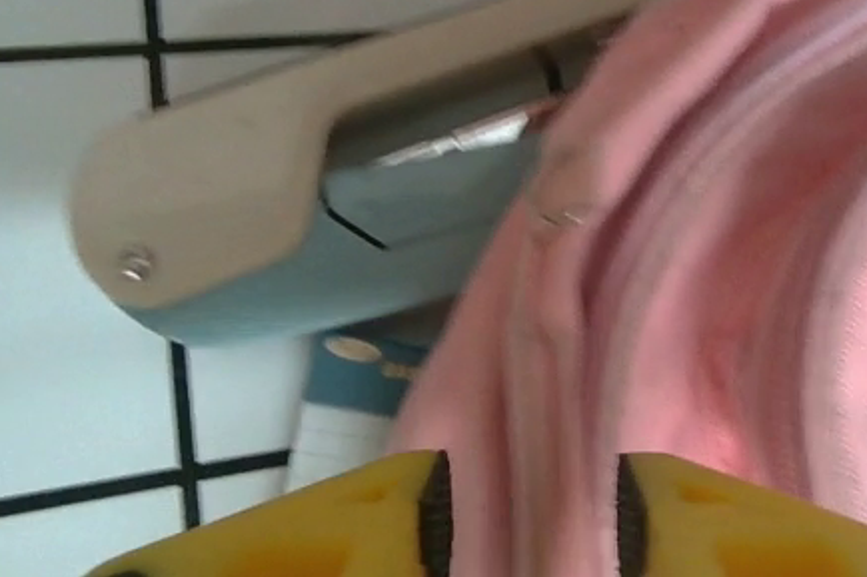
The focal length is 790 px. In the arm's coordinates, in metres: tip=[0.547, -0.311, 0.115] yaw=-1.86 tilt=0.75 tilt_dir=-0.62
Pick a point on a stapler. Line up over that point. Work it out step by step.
Stapler: at (270, 236)
Spot straight below the gripper: (410, 442)
Gap right in the image ≈ -0.034 m
Gap up in the image ≈ 0.041 m
Image right, in the arm's axes = (cos(yaw), sin(yaw)) = (cos(-1.86), sin(-1.86)) = (-0.285, -0.958)
Image up, in the arm's axes = (-sin(yaw), cos(yaw)) = (0.958, -0.285)
Move = gap right × image right + gap up × image up = -0.034 × (-0.285, -0.958) + 0.041 × (0.958, -0.285) = (0.049, 0.021) m
New position = tip + move = (0.547, -0.311) + (0.049, 0.021) = (0.596, -0.290) m
Distance to move = √(0.049² + 0.021²) = 0.053 m
Lined up to begin with (within 0.02 m)? 0.053 ≥ 0.02, so no
